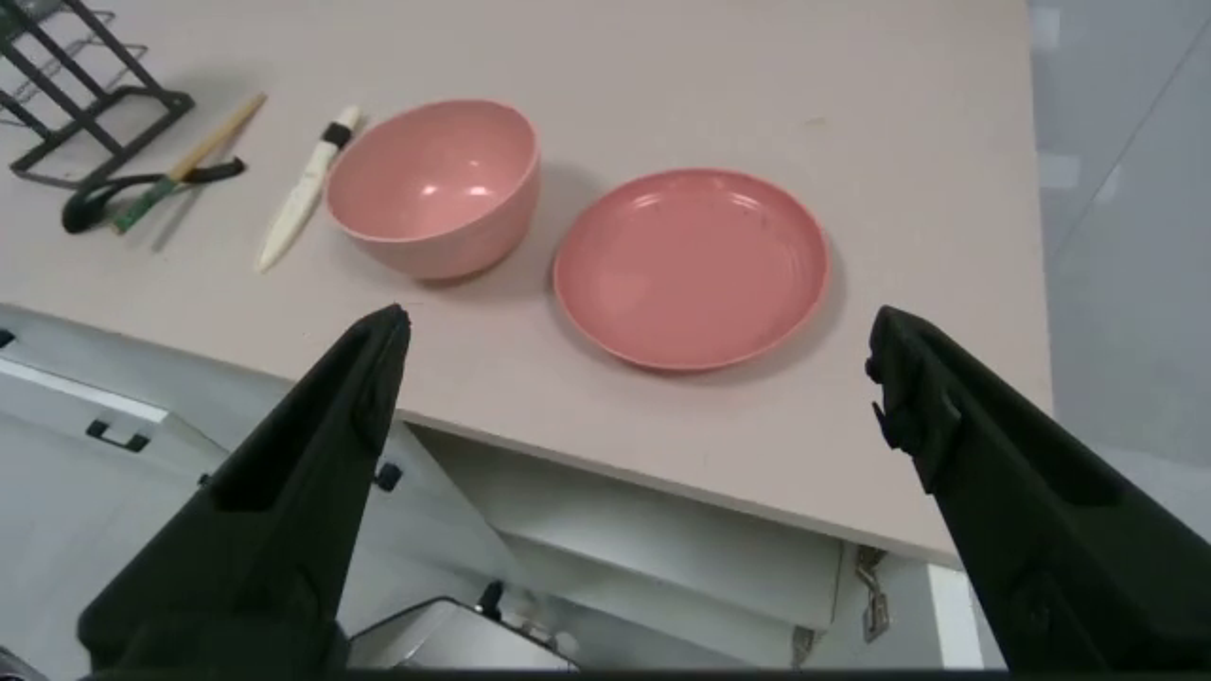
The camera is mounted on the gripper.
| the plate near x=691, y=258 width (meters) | 0.169 |
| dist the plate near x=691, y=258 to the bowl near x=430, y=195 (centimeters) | 20.6 |
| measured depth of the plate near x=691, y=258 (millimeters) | 410 |
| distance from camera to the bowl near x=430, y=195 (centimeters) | 46.8 |
